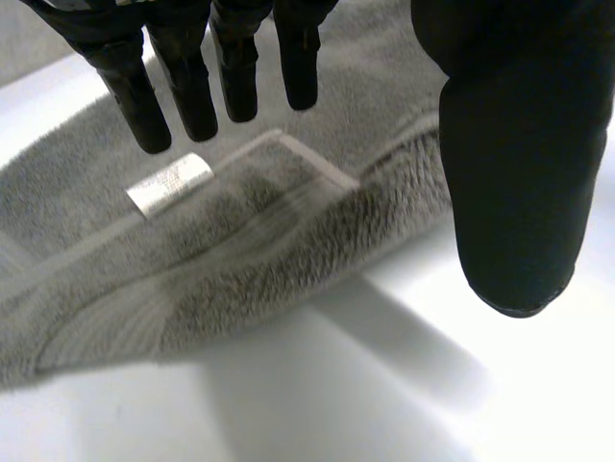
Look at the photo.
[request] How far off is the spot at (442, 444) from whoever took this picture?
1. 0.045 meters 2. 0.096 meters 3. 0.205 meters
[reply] 3
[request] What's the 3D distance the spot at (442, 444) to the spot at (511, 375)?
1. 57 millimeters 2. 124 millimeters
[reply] 1
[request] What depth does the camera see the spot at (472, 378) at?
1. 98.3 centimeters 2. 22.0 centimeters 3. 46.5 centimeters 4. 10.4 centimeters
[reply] 2
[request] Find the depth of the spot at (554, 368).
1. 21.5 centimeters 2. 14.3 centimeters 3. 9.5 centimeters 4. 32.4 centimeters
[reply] 1
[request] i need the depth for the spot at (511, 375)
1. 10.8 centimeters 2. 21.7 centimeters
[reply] 2
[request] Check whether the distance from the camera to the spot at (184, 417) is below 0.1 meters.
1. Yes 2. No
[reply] 2
